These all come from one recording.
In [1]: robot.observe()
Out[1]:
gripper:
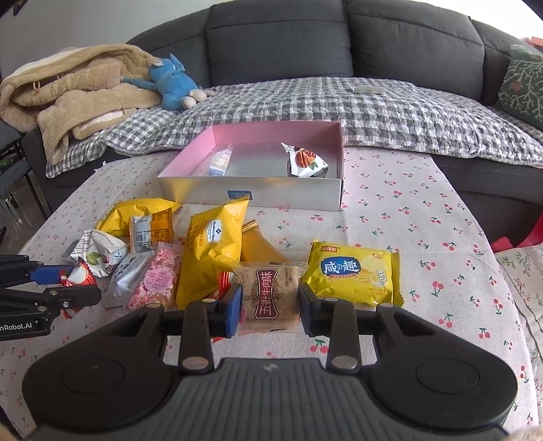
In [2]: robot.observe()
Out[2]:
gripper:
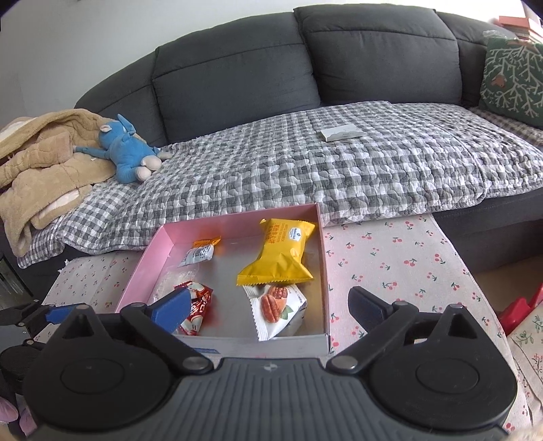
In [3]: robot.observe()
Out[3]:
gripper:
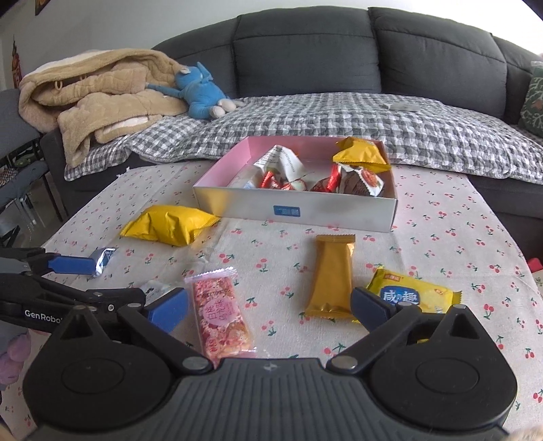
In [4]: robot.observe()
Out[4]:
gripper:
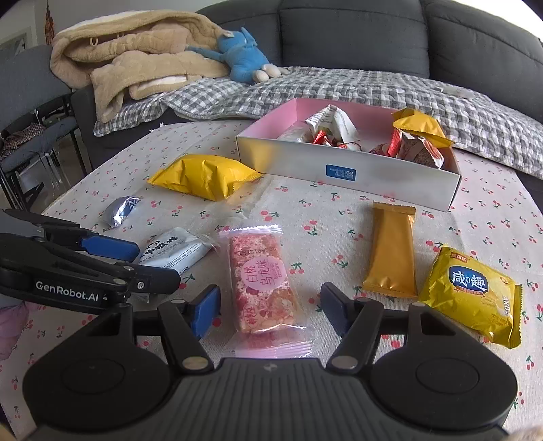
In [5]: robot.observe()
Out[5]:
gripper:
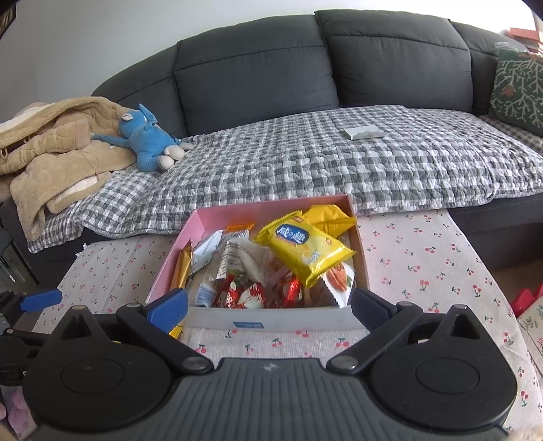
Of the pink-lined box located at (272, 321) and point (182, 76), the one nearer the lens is the pink-lined box located at (272, 321).
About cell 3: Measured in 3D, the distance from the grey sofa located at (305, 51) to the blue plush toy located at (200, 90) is 418 millimetres.
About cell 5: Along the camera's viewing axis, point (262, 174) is 444 millimetres out.
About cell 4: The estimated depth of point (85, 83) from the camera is 710 millimetres.
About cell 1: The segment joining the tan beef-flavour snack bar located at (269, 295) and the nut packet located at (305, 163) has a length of 199 millimetres.
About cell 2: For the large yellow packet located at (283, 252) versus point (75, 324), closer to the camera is point (75, 324).
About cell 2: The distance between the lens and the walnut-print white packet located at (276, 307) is 216 millimetres.
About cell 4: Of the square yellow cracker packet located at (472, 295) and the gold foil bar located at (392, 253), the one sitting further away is the gold foil bar.
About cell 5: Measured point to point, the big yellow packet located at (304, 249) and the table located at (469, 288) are 221 millimetres apart.
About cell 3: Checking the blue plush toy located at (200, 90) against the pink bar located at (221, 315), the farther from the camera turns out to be the blue plush toy.
